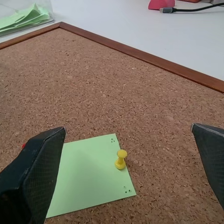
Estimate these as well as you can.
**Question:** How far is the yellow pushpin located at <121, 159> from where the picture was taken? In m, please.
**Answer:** The camera is 0.12m from the yellow pushpin located at <121, 159>.

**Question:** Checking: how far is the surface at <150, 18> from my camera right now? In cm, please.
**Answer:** 37cm.

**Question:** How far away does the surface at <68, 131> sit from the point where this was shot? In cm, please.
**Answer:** That's 15cm.

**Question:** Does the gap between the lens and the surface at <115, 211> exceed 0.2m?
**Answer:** No.

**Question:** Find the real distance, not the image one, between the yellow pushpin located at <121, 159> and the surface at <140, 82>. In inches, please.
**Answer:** Somewhere around 4in.

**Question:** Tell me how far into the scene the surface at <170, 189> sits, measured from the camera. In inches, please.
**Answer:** That's 4in.

